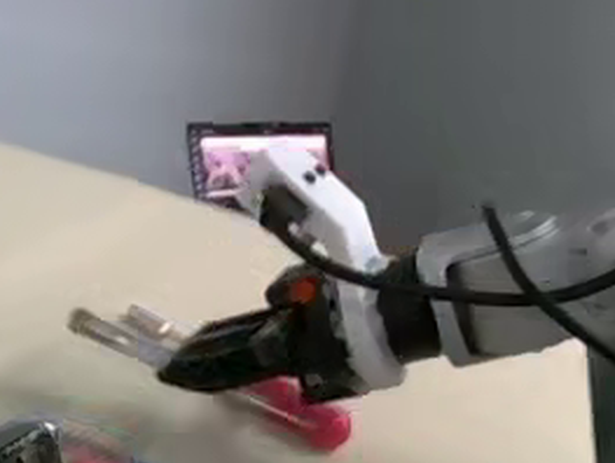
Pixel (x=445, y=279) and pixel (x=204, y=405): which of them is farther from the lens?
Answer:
pixel (x=204, y=405)
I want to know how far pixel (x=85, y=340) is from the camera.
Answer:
51.1 cm
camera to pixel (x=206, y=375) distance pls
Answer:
42.6 cm
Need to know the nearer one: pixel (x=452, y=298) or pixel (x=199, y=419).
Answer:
pixel (x=452, y=298)
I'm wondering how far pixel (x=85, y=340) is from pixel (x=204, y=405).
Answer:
8.8 cm
